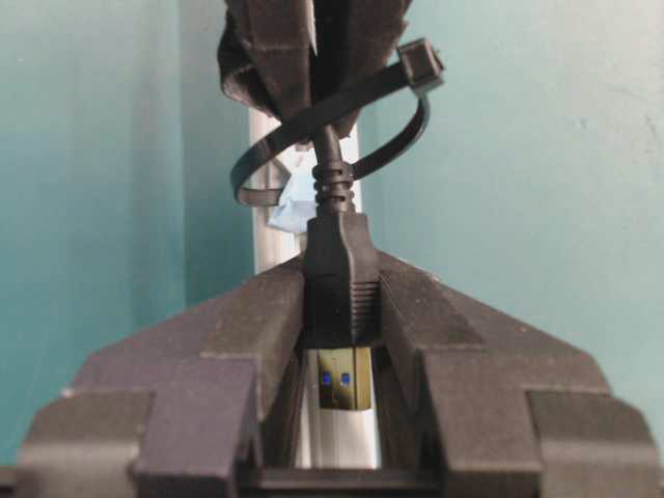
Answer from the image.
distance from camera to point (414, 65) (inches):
4.5
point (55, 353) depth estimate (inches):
7.6
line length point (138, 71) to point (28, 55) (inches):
1.3
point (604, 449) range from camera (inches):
2.6
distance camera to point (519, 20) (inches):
8.8
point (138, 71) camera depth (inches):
8.1
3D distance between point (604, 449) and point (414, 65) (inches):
2.8
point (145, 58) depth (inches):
8.1
